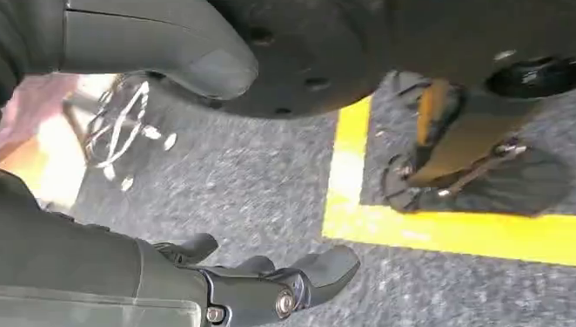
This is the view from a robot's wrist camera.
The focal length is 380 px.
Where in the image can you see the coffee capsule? I don't see the coffee capsule anywhere in the frame.
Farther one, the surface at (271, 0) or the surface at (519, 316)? The farther one is the surface at (519, 316).
